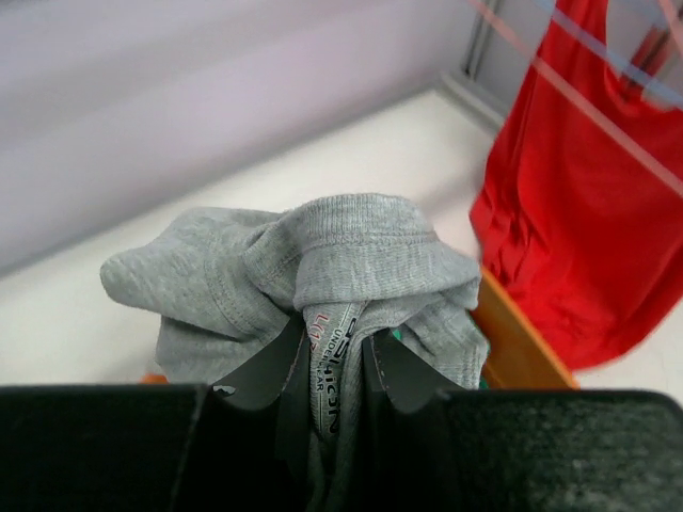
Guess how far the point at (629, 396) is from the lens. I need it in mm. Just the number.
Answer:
34
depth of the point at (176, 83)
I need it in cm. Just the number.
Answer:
55.8
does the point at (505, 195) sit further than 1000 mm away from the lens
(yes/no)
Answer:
no
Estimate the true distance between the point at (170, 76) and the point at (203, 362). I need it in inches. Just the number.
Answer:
20.2
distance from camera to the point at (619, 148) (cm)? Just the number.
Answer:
51.0
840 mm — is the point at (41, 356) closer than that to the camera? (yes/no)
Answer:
yes
